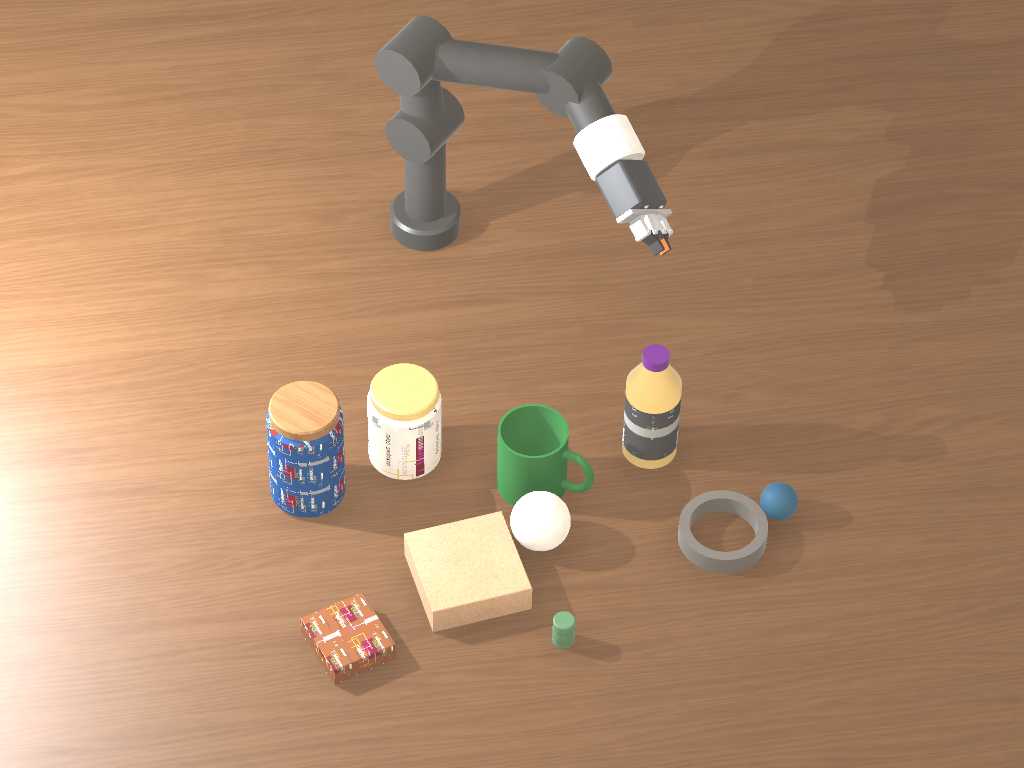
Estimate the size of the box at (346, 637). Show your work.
Physical size ≈ 8.0 cm
Edges: (314, 652), (382, 623)
Size in the image = √((382 - 314)² + (652 - 623)²) = 74 px
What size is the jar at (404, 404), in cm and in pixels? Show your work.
Physical size ≈ 13.4 cm
Edges: (404, 363), (404, 479)
Size in the image = 479 - 363 = 116 px
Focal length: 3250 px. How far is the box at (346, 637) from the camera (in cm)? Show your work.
Distance = focal length × physical size / size in the image = 3250 × 8.0 / 74 = 351.4 cm
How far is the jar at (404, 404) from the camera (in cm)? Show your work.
Distance = focal length × physical size / size in the image = 3250 × 13.4 / 116 = 375.4 cm
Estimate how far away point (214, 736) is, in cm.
343.3
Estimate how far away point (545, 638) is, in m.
3.524
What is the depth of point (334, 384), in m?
3.759
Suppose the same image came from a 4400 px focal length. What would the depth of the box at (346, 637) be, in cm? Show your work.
Distance = focal length × physical size / size in the image = 4400 × 8.0 / 74 = 475.7 cm
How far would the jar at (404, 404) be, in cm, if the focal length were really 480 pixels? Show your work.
Distance = focal length × physical size / size in the image = 480 × 13.4 / 116 = 55.4 cm
